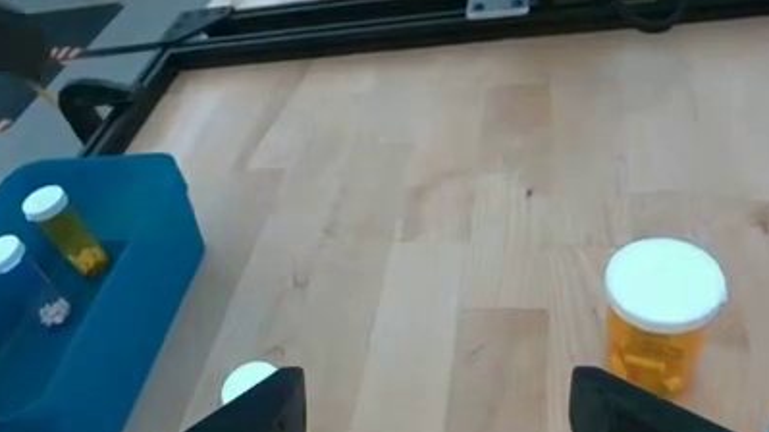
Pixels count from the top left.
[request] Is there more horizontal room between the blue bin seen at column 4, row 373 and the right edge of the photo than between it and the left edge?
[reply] yes
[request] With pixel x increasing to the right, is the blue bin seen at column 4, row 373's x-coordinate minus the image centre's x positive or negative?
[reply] negative
